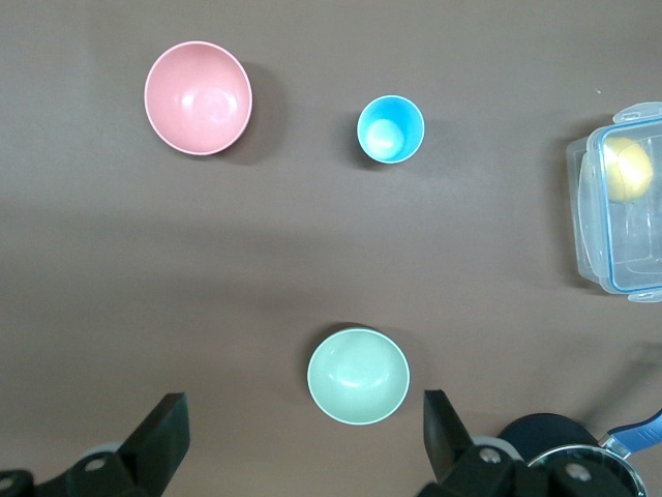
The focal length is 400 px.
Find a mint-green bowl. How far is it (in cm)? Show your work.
Location: (357, 368)
Edge pixels: (323, 341), (393, 411)
Apparent size = √((393 − 323)² + (411 − 341)²) = 99 px
Physical size ≈ 13.7 cm
Distance = focal length × physical size / apparent size = 400 × 13.7 / 99 = 55.4 cm
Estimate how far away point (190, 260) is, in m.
0.571
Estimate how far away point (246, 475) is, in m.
0.615
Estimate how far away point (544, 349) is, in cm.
56.7
